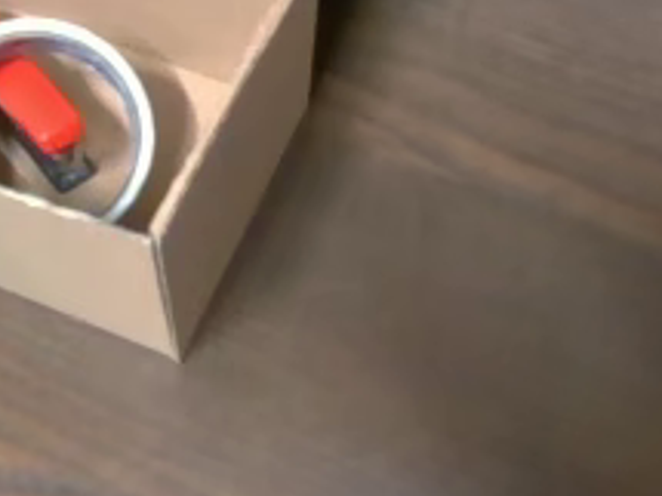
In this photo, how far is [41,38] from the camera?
1.297 feet

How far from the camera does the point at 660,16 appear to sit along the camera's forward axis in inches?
19.15

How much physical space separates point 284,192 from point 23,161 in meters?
0.112

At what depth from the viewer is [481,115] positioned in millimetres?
453

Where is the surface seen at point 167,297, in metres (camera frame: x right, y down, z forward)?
(-0.055, 0.017, 0.334)

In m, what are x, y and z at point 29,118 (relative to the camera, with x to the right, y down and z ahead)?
(-0.120, -0.051, 0.390)

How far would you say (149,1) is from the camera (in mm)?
426

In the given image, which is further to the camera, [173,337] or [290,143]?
[290,143]

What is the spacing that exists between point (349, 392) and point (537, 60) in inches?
7.36

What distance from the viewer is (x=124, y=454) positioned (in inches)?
14.53

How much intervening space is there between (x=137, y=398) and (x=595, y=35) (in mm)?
272

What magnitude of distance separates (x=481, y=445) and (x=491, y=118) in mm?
151

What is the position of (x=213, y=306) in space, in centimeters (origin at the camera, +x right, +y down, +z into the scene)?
(-4.8, 2.4, 40.0)

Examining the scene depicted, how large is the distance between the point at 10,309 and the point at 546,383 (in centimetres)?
21.4

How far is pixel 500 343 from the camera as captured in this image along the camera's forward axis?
0.401 m

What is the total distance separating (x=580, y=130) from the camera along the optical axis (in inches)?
17.79

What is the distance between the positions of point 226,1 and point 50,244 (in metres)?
0.137

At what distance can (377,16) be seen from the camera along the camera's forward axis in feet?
1.563

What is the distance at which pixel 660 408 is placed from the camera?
392 millimetres
